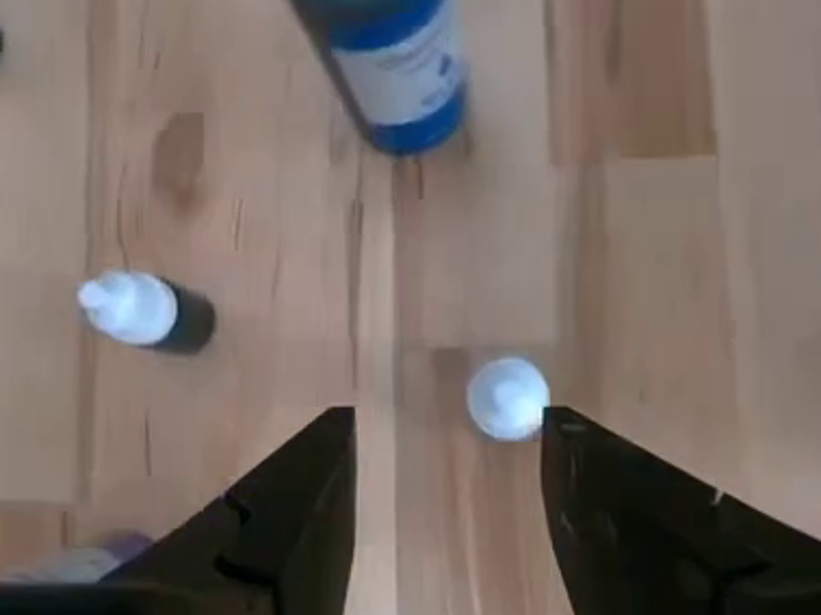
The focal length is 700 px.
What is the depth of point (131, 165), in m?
0.214
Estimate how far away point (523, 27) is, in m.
0.201
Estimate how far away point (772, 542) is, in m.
0.063
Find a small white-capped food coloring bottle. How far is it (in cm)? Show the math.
Pixel: (510, 399)
Edges: (507, 356), (507, 440)
Span in the image = 440 − 356 = 84 px
Actual span ≈ 1.9 cm
Distance from the camera = focal length × actual span ÷ span in the image = 700 × 1.9 ÷ 84 = 15.8 cm
